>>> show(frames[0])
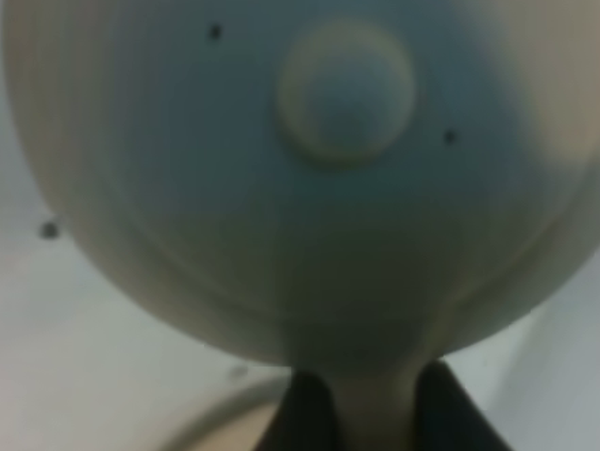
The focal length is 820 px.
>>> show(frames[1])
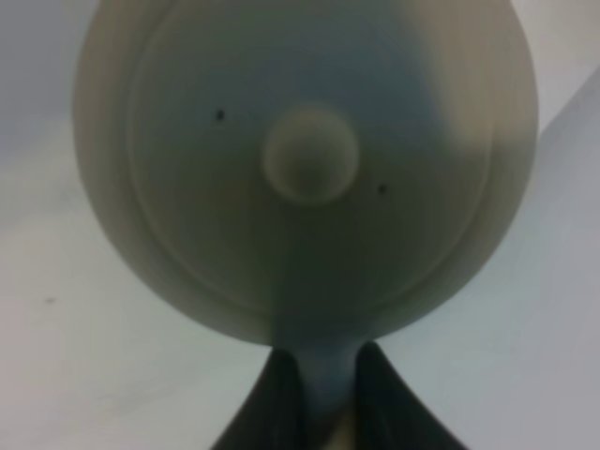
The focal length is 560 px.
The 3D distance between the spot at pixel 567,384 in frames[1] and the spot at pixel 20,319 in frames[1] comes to 47.8 cm.
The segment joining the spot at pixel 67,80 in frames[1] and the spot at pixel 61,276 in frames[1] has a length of 10.0 cm.
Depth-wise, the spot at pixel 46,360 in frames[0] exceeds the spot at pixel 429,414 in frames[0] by 13.2 cm.
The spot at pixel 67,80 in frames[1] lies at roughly 16.9 cm from the camera.
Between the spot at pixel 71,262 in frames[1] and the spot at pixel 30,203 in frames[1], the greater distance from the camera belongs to the spot at pixel 71,262 in frames[1].
